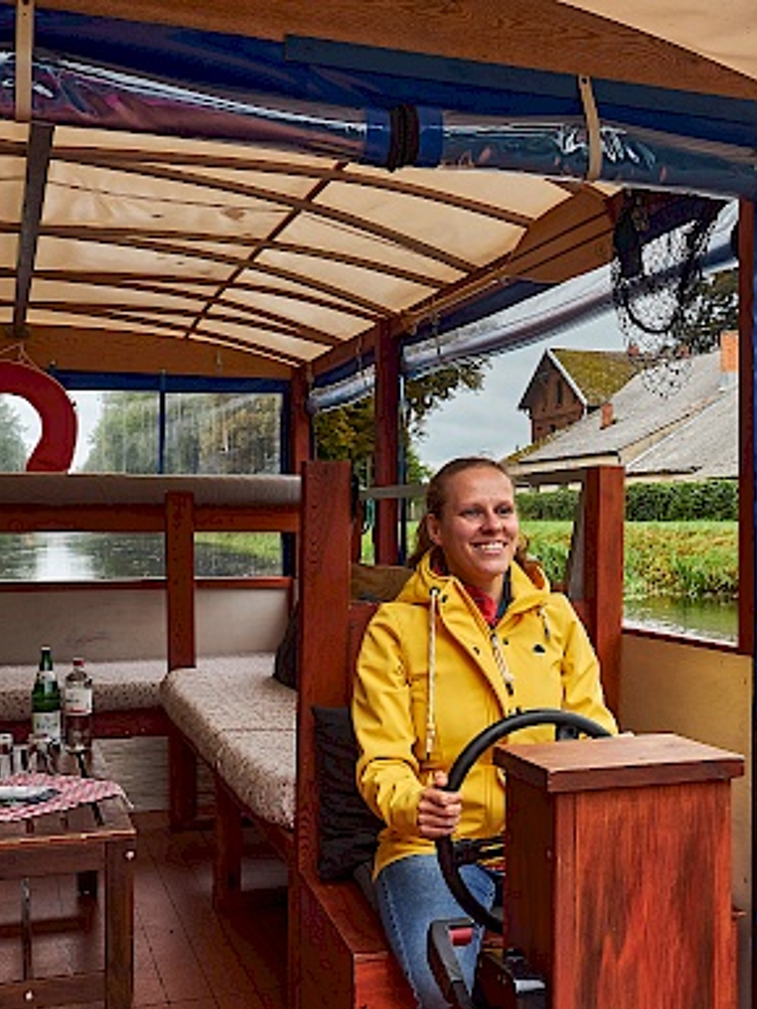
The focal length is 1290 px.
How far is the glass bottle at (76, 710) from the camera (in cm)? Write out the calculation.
Edges: (78, 659), (78, 749)
Actual span ≈ 33.6 cm
Apparent span = 749 − 659 = 90 px
Depth = focal length × actual span / apparent span = 1290 × 33.6 / 90 = 481.6 cm
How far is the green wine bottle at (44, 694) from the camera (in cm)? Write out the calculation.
Edges: (45, 646), (46, 742)
Actual span ≈ 33.8 cm
Apparent span = √((46 − 45)² + (742 − 646)²) = 96 px
Depth = focal length × actual span / apparent span = 1290 × 33.8 / 96 = 454.2 cm
